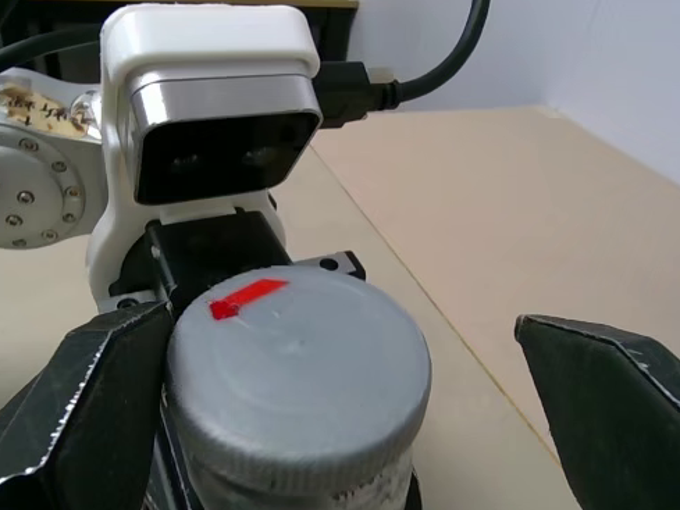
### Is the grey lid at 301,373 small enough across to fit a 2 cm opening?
No.

